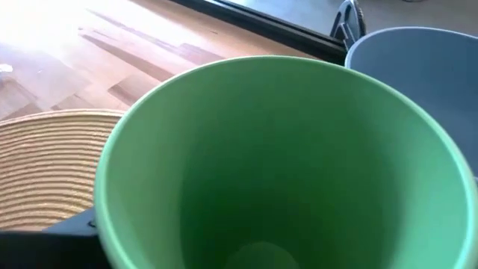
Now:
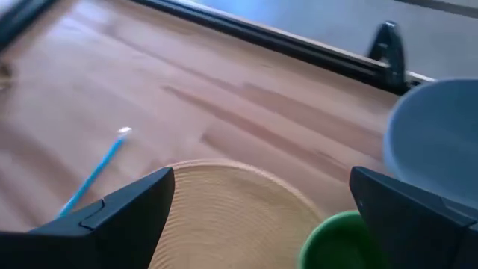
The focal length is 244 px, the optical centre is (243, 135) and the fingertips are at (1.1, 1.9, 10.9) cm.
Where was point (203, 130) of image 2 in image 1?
[116, 80]
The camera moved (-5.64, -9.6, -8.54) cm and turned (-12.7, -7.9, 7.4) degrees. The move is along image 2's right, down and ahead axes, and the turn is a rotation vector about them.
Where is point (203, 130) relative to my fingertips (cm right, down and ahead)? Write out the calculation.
In image 1: (116, 80)
Lens distortion: small
With the camera's turn undone = (116, 80) rotated by (12.7, 7.9, -7.4) degrees = (140, 40)
Shift in y = 40 - 130 = -90 px
Pixels from centre = 40 - 135 = -95 px
Depth = (focal length * move down - pixels from centre * move ahead) / shift = (244 * (-9.6) - (-95) * (-8.54)) / (-90) = (-2342.4 - 811.3) / (-90) = -3153.7 / (-90) = 35.0 cm
Right of the camera = (x - centre x) * depth / focal length = (203 - 243) * 35.0 / 244 = -5.7 cm
Down from the camera = (y - centre y) * depth / focal length = (130 - 135) * 35.0 / 244 = -0.7 cm
Offset = (right, down, depth) - fingertips = (-5.7, -0.7, 35.0) - (1.1, 1.9, 10.9) = (-6.8, -2.6, 24.1) cm
Would closing now pinch that exact spot? no
